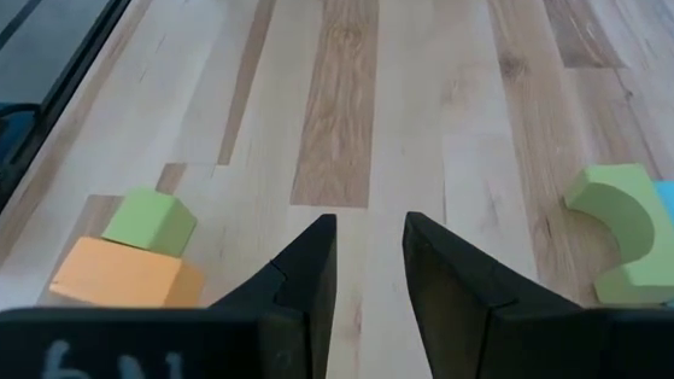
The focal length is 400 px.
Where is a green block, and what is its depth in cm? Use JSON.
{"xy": [151, 226], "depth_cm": 19.9}
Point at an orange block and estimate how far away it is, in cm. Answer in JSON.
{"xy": [110, 275], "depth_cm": 18.7}
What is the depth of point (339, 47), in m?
0.304
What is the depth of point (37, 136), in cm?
28.1
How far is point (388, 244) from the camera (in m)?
0.214
